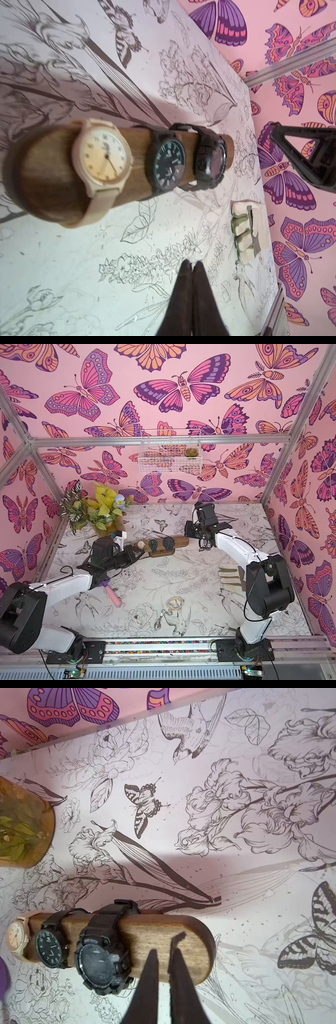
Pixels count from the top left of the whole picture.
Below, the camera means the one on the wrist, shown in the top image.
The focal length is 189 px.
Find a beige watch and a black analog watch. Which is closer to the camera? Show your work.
Beige watch: at (103, 158), depth ≈ 10.2 cm
Black analog watch: at (169, 162), depth ≈ 14.9 cm
Comparison: 10.2 < 14.9
Closer: beige watch
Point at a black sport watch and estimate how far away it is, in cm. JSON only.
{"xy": [210, 161], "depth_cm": 18.6}
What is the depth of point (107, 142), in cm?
10.5
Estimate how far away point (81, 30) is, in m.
0.204
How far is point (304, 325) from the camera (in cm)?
63.5
